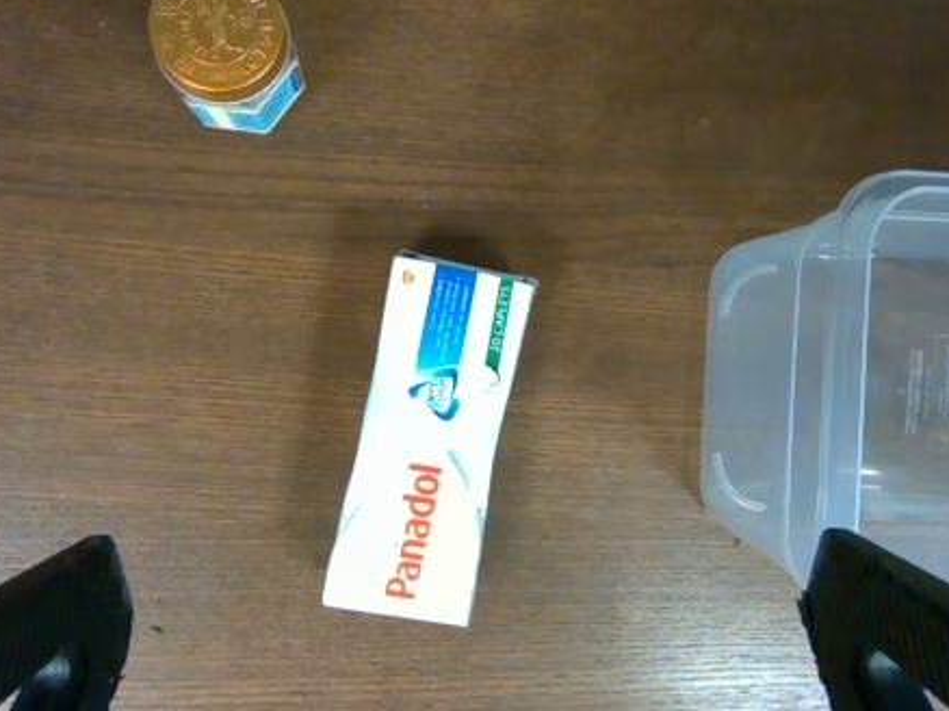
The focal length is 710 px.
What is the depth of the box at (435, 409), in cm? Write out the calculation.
True size ≈ 11.8 cm
Endpoints: (394, 614), (464, 268)
Size in the image = √((464 − 394)² + (614 − 268)²) = 353 px
Depth = focal length × true size / size in the image = 710 × 11.8 / 353 = 23.7 cm
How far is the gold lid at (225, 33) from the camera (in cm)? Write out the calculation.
True size ≈ 3.9 cm
Endpoints: (150, 33), (287, 33)
Size in the image = 287 − 150 = 137 px
Depth = focal length × true size / size in the image = 710 × 3.9 / 137 = 20.2 cm
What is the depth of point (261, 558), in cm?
25.6
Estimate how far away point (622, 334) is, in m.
0.277
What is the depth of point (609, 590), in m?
0.276
